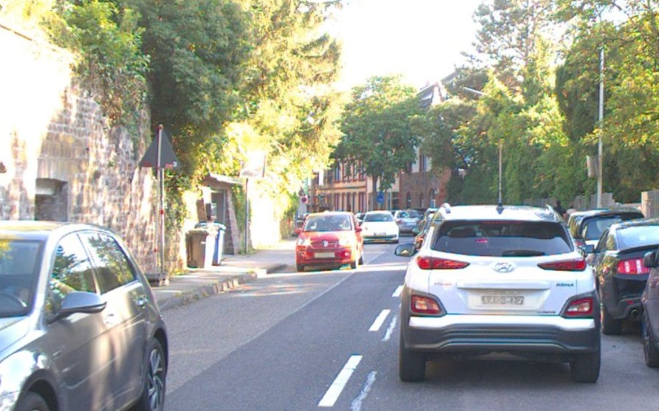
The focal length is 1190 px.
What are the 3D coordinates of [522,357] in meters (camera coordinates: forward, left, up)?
(10.59, -1.73, -1.31)

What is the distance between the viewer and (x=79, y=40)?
21.4 m

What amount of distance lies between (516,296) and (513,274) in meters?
0.19

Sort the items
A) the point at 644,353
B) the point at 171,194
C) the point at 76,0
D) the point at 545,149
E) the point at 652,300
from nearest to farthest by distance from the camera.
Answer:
the point at 652,300
the point at 644,353
the point at 76,0
the point at 171,194
the point at 545,149

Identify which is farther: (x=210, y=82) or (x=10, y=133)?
(x=210, y=82)

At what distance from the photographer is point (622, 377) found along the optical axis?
427 inches

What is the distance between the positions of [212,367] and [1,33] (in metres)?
6.61

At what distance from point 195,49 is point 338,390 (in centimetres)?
1760

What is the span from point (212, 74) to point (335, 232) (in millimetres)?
7390

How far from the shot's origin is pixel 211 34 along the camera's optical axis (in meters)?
26.5

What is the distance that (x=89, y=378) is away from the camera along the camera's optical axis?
6997mm

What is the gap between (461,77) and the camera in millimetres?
76325

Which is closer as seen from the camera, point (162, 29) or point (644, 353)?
point (644, 353)

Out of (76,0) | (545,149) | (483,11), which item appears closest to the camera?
(76,0)

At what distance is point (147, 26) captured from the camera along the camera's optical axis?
26.0 m

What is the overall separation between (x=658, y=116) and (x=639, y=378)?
2179cm

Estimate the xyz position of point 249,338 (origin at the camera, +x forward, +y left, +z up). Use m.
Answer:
(14.63, 0.95, -1.53)

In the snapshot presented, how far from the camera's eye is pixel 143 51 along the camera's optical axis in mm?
25879

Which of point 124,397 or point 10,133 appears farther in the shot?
point 10,133

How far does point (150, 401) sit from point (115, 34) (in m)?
14.5

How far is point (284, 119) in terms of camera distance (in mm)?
49128

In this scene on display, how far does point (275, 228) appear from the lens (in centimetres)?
5463

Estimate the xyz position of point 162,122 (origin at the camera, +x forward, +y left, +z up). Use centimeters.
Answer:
(2735, 370, 176)
